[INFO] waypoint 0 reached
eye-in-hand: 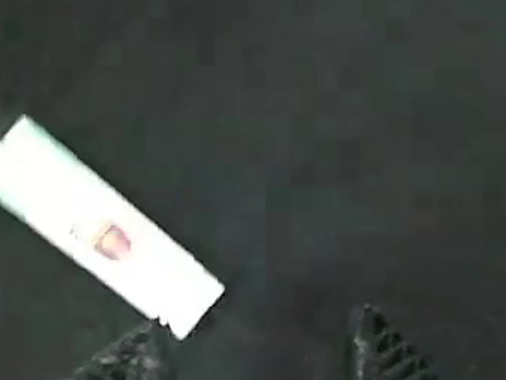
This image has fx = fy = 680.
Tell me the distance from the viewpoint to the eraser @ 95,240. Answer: 17.1 centimeters.
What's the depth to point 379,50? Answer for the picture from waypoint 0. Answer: 18.9 centimeters.
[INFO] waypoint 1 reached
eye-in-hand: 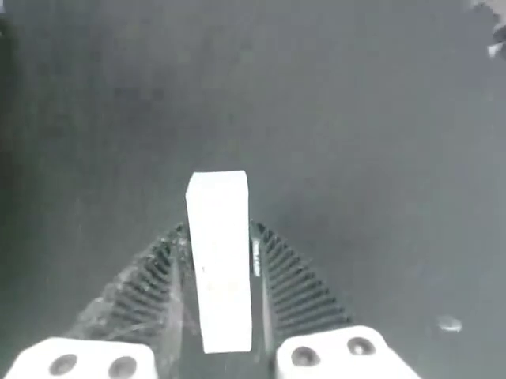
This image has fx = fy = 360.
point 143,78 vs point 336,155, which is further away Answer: Point 336,155.
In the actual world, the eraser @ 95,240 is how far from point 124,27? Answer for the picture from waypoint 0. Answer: 5.4 centimeters.
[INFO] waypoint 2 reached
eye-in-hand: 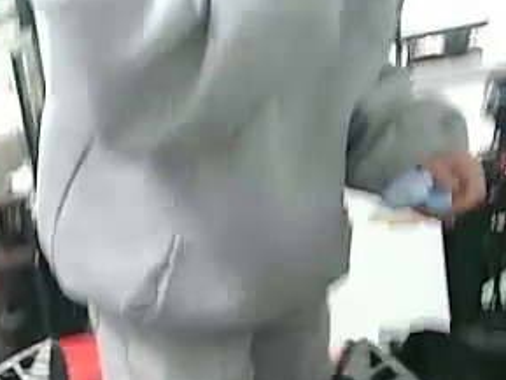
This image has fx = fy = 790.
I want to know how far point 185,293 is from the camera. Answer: 66.6 centimeters.
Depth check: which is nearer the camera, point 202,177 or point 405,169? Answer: Point 202,177.
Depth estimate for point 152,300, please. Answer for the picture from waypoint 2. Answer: 66.9 centimeters.
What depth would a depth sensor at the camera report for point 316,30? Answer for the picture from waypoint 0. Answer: 18.5 centimeters.
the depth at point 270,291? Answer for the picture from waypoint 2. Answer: 68.1 centimeters.
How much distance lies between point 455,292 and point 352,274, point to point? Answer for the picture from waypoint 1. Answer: 10.6 centimeters.
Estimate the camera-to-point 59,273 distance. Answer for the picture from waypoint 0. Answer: 17.4 centimeters.
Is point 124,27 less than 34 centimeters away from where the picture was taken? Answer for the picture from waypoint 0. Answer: Yes.
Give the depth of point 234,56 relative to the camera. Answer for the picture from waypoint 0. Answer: 18.0 centimeters.
